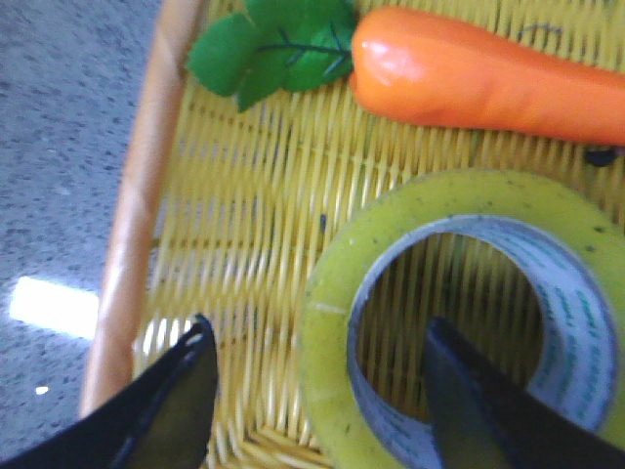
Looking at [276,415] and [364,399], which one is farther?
[276,415]

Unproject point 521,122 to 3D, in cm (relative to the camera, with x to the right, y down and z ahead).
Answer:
(7.7, -3.8, 17.9)

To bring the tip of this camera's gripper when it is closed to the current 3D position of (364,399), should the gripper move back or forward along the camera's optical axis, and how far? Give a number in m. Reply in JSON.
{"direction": "forward", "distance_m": 0.037}

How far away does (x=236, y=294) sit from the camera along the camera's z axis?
19.1 cm

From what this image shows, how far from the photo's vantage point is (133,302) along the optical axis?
0.153 meters

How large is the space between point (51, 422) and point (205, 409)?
0.480ft

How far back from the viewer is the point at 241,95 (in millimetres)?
182

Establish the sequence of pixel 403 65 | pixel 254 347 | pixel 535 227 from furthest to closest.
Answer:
1. pixel 254 347
2. pixel 403 65
3. pixel 535 227

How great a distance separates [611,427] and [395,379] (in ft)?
0.252

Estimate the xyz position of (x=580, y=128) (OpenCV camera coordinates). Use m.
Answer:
(0.096, -0.035, 0.176)

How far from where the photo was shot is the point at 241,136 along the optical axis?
0.621ft

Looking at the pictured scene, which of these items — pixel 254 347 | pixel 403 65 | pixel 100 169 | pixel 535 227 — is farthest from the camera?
pixel 100 169

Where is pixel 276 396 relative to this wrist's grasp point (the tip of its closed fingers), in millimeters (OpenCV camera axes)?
(-17, 39, 80)

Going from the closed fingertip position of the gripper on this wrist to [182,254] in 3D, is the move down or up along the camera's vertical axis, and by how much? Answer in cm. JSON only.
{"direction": "up", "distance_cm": 2.1}

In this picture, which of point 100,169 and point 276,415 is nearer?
point 276,415

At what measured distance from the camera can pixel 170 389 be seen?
8.4 cm

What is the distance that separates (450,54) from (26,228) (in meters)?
0.196

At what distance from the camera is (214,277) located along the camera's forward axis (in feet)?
0.597

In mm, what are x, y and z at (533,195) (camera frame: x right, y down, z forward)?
(68, -9, 151)

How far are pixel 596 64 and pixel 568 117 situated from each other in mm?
51

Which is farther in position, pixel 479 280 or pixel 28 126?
pixel 28 126

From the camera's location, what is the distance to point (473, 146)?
20.6 cm

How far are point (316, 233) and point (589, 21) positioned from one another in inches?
5.88

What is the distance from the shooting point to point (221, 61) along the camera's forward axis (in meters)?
0.165

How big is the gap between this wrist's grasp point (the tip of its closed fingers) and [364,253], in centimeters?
4.4

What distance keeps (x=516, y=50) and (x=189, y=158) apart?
12.5cm

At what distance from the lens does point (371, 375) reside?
0.197 m
